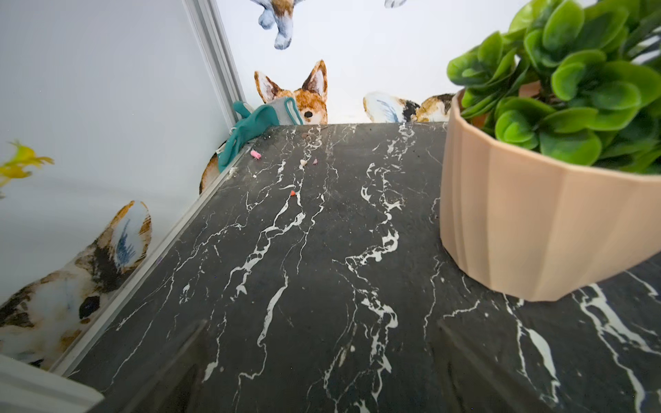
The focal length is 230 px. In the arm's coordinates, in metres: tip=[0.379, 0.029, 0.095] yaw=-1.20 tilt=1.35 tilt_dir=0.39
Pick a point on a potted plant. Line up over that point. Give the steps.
Potted plant: pixel (552, 178)
Where the gripper would land: (337, 394)
Gap right in the picture ≈ 0.111 m
Gap up in the picture ≈ 0.048 m
Picture right, in the arm's axes = (cos(yaw), sin(yaw)) = (cos(-1.20), sin(-1.20)) = (0.362, -0.932)
Picture up, in the arm's axes = (-sin(yaw), cos(yaw)) = (0.932, 0.362)
Move = gap right · picture right + gap up · picture up = 0.111 · (0.362, -0.932) + 0.048 · (0.932, 0.362) = (0.085, -0.086) m
Goal = tip + move = (0.379, 0.029) + (0.085, -0.086) = (0.464, -0.057) m
Distance to move = √(0.085² + (-0.086)²) = 0.121 m
Lined up already (within 0.02 m)? 0.121 ≥ 0.02, so no
